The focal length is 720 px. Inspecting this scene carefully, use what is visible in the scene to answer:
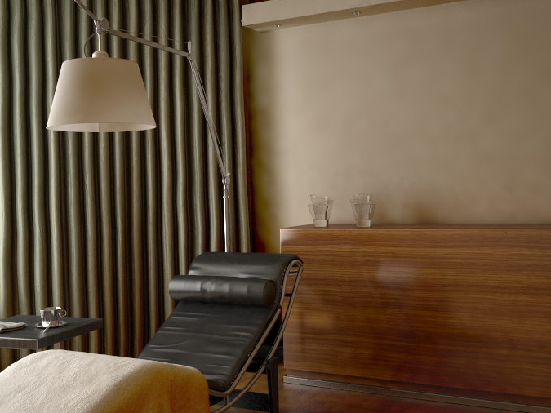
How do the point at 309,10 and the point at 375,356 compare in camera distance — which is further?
the point at 309,10

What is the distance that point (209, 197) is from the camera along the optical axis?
453 cm

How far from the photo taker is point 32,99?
4.20 metres

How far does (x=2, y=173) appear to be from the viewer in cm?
416

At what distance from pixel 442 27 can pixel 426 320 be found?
5.49 ft

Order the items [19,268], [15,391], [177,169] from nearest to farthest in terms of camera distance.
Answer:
[15,391], [19,268], [177,169]

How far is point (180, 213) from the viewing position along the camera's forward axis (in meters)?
4.48

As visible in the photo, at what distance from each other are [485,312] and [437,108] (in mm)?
1221

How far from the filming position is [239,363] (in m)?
3.20

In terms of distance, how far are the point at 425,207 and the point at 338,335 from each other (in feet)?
2.97

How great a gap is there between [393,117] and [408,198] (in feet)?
1.63

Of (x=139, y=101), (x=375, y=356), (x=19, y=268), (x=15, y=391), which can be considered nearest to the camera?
(x=15, y=391)

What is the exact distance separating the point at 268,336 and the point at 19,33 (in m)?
2.45

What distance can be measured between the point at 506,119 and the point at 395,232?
35.3 inches

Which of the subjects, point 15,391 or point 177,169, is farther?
point 177,169

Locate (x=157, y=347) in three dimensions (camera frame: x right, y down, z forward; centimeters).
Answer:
(-56, 67, 345)

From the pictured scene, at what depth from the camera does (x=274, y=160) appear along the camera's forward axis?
4713 mm

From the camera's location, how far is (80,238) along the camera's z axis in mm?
4287

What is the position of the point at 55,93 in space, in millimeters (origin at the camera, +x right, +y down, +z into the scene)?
(-893, -460, 2903)

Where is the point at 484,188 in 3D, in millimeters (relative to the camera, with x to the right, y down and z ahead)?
(1173, -104, 4063)

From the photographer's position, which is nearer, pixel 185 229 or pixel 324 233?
pixel 324 233

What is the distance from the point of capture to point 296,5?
4.33 m

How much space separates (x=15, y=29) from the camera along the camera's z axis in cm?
416
